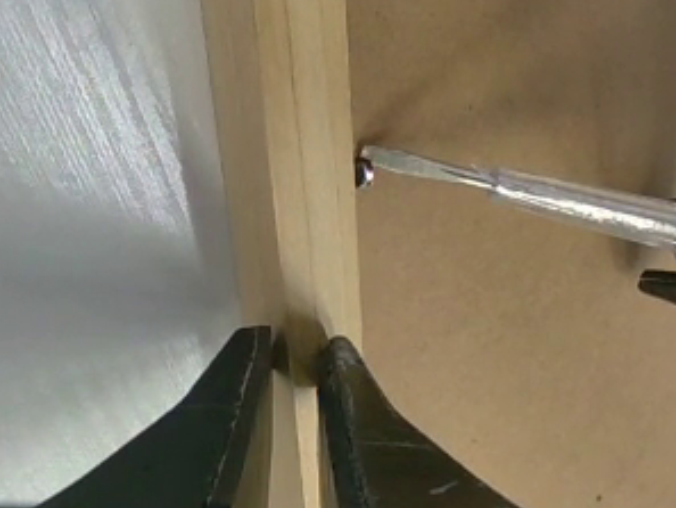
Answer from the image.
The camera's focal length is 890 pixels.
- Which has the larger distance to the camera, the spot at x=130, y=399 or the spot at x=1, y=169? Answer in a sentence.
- Of the spot at x=130, y=399 and the spot at x=1, y=169, the more distant from the viewpoint is the spot at x=130, y=399.
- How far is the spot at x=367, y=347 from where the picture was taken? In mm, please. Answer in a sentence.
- The distance between the lens and the spot at x=367, y=347 is 171 millimeters.
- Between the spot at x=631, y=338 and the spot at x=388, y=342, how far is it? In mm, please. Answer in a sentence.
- A string stretched from the spot at x=388, y=342 to the spot at x=631, y=338 would measure 85 millimeters.
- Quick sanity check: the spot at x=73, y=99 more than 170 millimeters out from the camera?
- no
